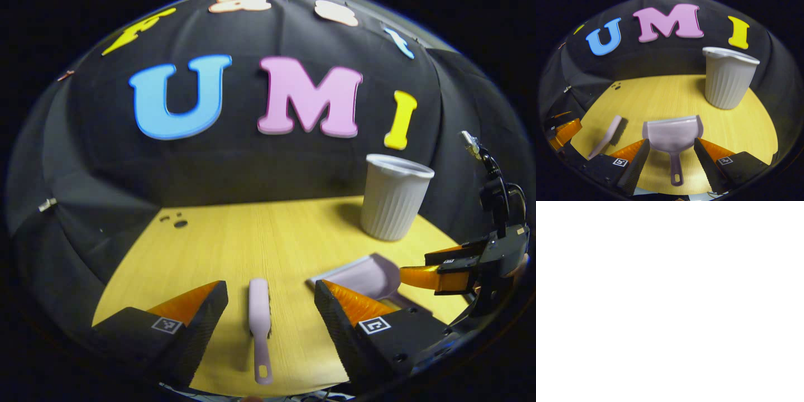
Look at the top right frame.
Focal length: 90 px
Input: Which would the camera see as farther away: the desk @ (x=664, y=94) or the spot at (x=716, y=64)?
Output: I'd go with the desk @ (x=664, y=94).
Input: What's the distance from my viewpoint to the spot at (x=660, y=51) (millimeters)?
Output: Somewhere near 414 millimeters.
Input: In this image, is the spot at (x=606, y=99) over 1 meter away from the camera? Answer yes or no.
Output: no
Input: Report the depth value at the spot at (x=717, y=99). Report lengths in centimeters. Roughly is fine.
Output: Approximately 33 centimeters.
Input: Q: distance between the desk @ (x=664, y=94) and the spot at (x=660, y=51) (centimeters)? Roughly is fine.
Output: Looks like 29 centimeters.
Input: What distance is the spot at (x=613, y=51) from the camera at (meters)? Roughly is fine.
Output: Looks like 0.39 meters.
